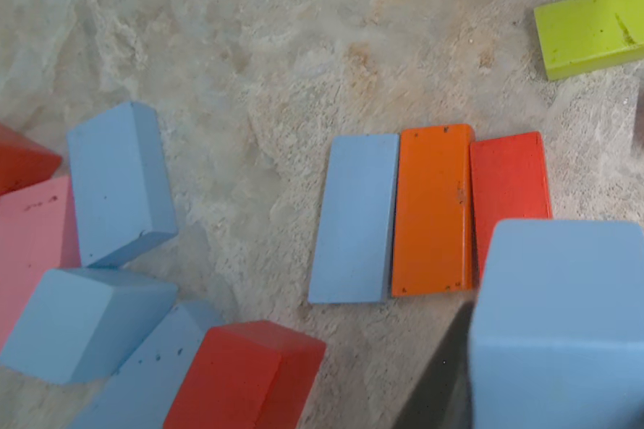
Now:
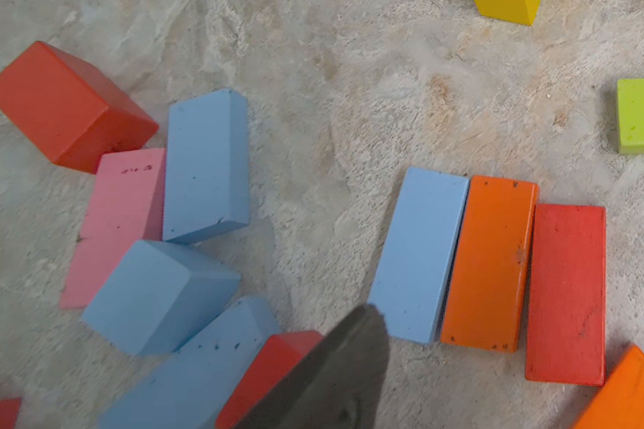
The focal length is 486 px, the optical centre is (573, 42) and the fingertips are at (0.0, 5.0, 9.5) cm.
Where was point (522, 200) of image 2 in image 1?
[456, 143]
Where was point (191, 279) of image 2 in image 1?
[115, 295]
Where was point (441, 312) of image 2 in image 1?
[389, 269]
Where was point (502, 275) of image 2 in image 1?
[446, 219]
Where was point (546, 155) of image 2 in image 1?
[477, 98]
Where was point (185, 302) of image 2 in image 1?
[114, 320]
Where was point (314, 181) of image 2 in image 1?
[241, 176]
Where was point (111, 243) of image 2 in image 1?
[22, 282]
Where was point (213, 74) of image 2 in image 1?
[113, 93]
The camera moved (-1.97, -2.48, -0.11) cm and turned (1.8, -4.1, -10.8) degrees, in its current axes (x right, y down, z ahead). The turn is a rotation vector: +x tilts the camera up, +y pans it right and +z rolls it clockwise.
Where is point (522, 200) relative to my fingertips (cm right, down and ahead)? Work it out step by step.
In image 1: (456, 143)
Lens distortion: small
With the camera's turn undone = (456, 143) rotated by (-1.8, 4.1, 10.8) degrees = (473, 137)
Disparity in y = 137 − 200 = -63 px
Pixels from centre = 137 − 42 = 95 px
Depth = (focal length × move down − pixels from centre × move ahead) ÷ disparity = (486 × (-2.48) − 95 × (-0.11)) ÷ (-63) = (-1205.28 − (-10.45)) ÷ (-63) = -1194.83 ÷ (-63) = 19.0 cm
Right of the camera ≈ -2.0 cm
Down from the camera ≈ 5.8 cm
From the fingertips = (right, down, depth) − fingertips = (-2.0, 5.8, 19.0) − (0.0, 5.0, 9.5) = (-2.0, 0.8, 9.5) cm
Between the fingers? no
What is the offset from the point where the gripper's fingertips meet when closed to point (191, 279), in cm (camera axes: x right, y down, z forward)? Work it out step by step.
In image 1: (115, 295)
Lens distortion: small
With the camera's turn undone = (115, 295) rotated by (-1.8, 4.1, 10.8) degrees = (133, 214)
Disparity in y = 214 − 279 = -65 px
Pixels from centre = 214 − 42 = 172 px
Depth = (focal length × move down − pixels from centre × move ahead) ÷ disparity = (486 × (-2.48) − 172 × (-0.11)) ÷ (-65) = (-1205.28 − (-18.92)) ÷ (-65) = -1186.36 ÷ (-65) = 18.3 cm
Right of the camera ≈ -14.4 cm
Down from the camera ≈ 8.3 cm
From the fingertips = (right, down, depth) − fingertips = (-14.4, 8.3, 18.3) − (0.0, 5.0, 9.5) = (-14.4, 3.3, 8.8) cm
Between the fingers? no
